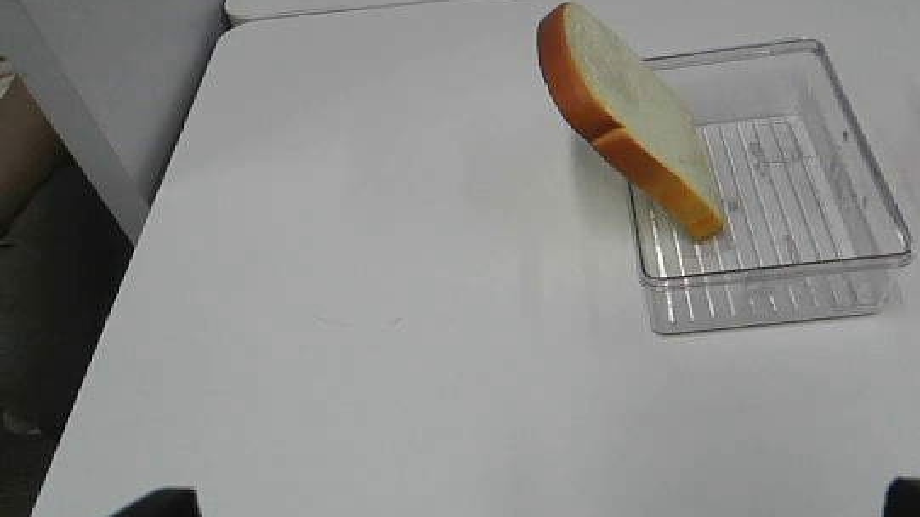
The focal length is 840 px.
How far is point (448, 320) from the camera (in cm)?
46.9
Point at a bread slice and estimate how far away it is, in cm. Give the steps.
Position in the image: (609, 96)
Endpoints: (539, 25), (722, 208)
Span in pixels = sqrt((722 - 539)^2 + (208 - 25)^2) = 259 px
True span ≈ 14.5 cm
Distance = focal length * true span / span in pixels = 840 * 14.5 / 259 = 47.0 cm
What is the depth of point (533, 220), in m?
0.514
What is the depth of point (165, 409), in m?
0.449
